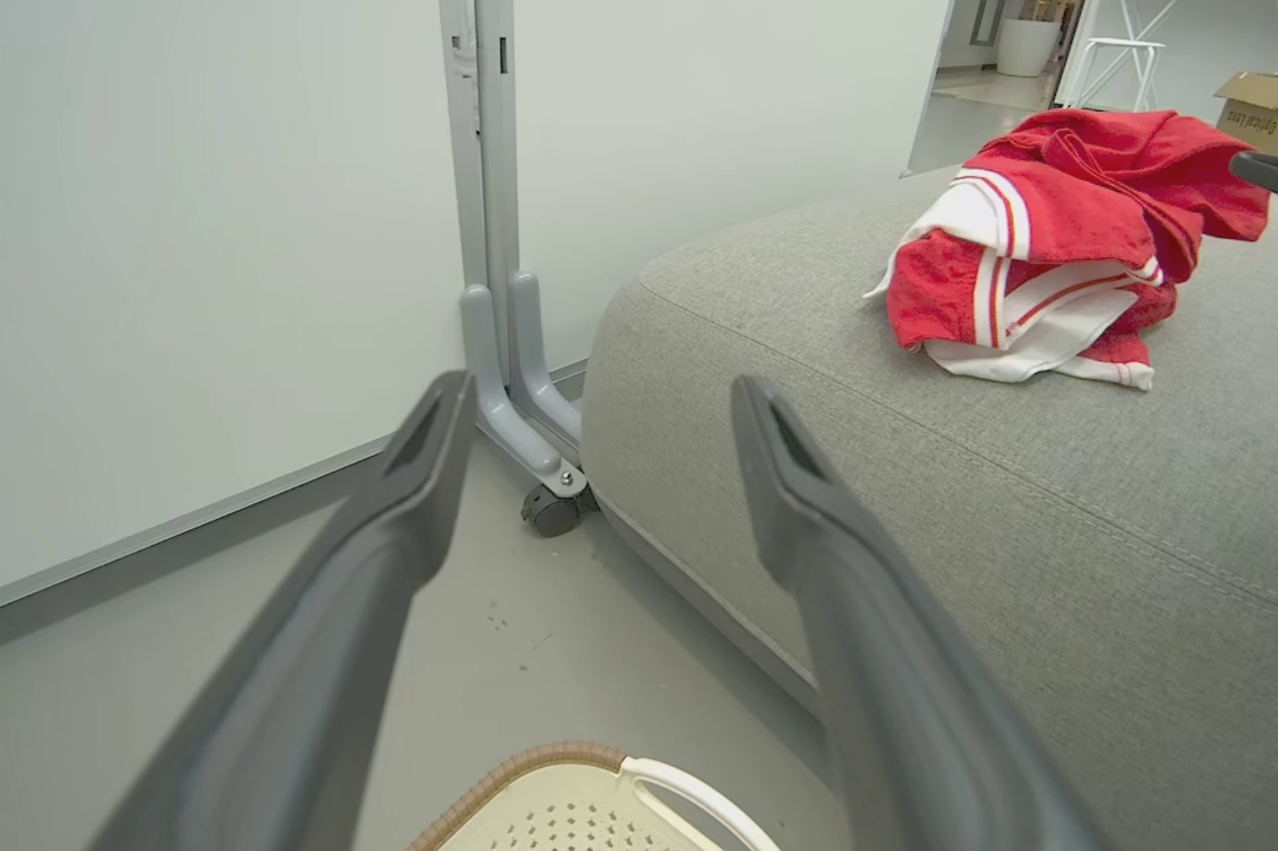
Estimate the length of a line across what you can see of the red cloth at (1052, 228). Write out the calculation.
True span ≈ 15.7 cm
Endpoints: (965, 164), (1168, 315)
Span in pixels = sqrt((1168 - 965)^2 + (315 - 164)^2) = 253 px
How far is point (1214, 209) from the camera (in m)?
0.387
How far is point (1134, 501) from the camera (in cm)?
31.9
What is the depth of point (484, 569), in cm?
69.0
